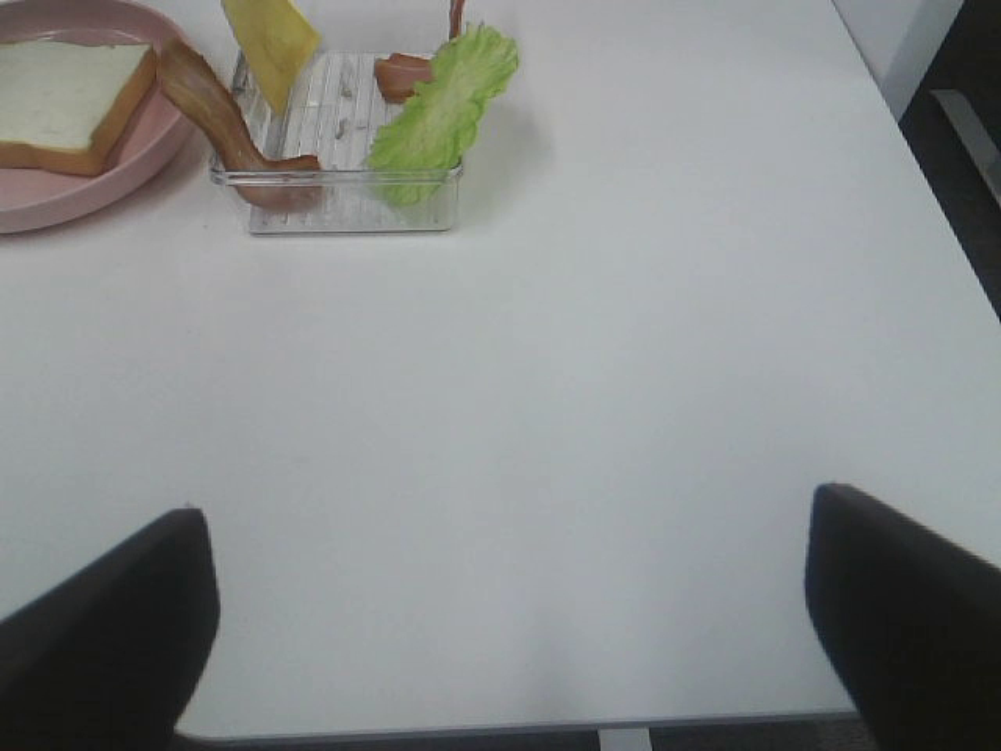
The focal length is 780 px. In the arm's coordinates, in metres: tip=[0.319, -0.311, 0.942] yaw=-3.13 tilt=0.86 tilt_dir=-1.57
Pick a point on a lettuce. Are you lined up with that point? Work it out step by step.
Lettuce: pixel (429, 136)
Spot straight below the gripper: (477, 688)
Offset right in the picture: about -0.029 m
Offset up in the picture: about 0.282 m
Picture right, in the arm's axes = (cos(yaw), sin(yaw)) = (cos(-3.13), sin(-3.13)) = (-1.000, -0.012)
Picture up, in the arm's axes = (-sin(yaw), cos(yaw)) = (0.012, -1.000)
Move = offset right * picture right + offset up * picture up = -0.029 * (-1.000, -0.012) + 0.282 * (0.012, -1.000) = (0.032, -0.282) m
Goal = tip + move = (0.319, -0.311) + (0.032, -0.282) = (0.351, -0.593) m
Distance to move = sqrt(0.032^2 + (-0.282)^2) = 0.284 m
Lined up (within 0.02 m)? 0.284 >= 0.02, so no
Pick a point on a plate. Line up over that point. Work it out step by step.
Plate: pixel (36, 196)
Spot straight below the gripper: (477, 688)
Offset right in the picture: about -0.252 m
Offset up in the picture: about 0.264 m
Picture right, in the arm's axes = (cos(yaw), sin(yaw)) = (cos(-3.13), sin(-3.13)) = (-1.000, -0.012)
Picture up, in the arm's axes = (-sin(yaw), cos(yaw)) = (0.012, -1.000)
Move = offset right * picture right + offset up * picture up = -0.252 * (-1.000, -0.012) + 0.264 * (0.012, -1.000) = (0.255, -0.261) m
Goal = tip + move = (0.319, -0.311) + (0.255, -0.261) = (0.574, -0.572) m
Distance to move = sqrt(0.255^2 + (-0.261)^2) = 0.365 m
Lined up before moving (within 0.02 m)? 0.365 >= 0.02, so no
